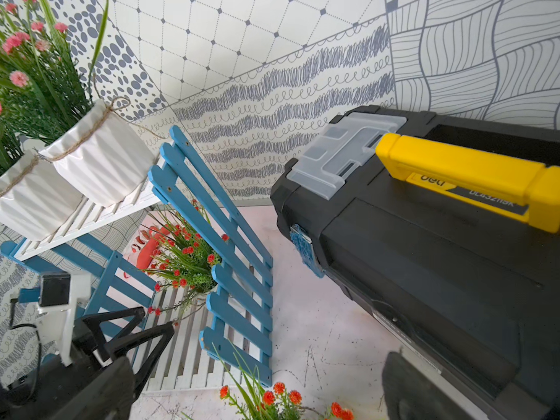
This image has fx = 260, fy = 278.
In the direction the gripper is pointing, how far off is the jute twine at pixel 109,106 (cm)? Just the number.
24.2

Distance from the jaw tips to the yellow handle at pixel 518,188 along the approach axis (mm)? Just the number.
84

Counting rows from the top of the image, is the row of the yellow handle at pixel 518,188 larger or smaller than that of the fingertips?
smaller

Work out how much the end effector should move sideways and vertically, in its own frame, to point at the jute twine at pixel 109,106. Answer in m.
0.163 left, then 0.069 up

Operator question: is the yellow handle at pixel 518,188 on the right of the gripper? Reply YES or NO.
YES

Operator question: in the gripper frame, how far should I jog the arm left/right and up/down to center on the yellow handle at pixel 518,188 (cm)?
15.7 right, then 3.7 up

